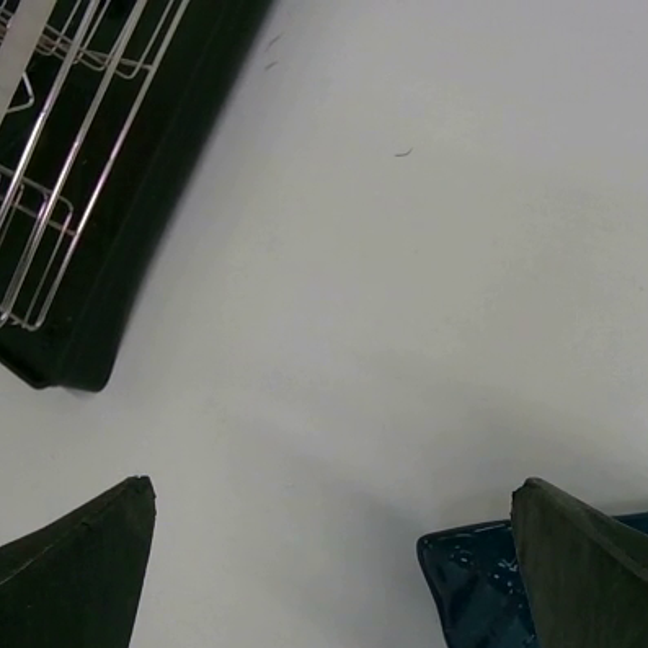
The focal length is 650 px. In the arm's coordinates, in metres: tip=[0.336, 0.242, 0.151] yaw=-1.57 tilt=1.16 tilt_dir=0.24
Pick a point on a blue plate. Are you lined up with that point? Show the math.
Blue plate: pixel (469, 563)
Spot straight below the gripper: (492, 520)
Gap right in the image ≈ -0.010 m
Gap up in the image ≈ -0.018 m
Image right, in the arm's axes = (cos(yaw), sin(yaw)) = (cos(-1.57), sin(-1.57)) = (0.001, -1.000)
Image up, in the arm's axes = (-sin(yaw), cos(yaw)) = (1.000, 0.001)
Move = gap right × image right + gap up × image up = -0.010 × (0.001, -1.000) + (-0.018) × (1.000, 0.001) = (-0.018, 0.010) m
New position = tip + move = (0.336, 0.242) + (-0.018, 0.010) = (0.318, 0.252) m
Distance to move = √((-0.018)² + 0.010²) = 0.021 m
Lined up (within 0.02 m)? 0.021 ≥ 0.02, so no
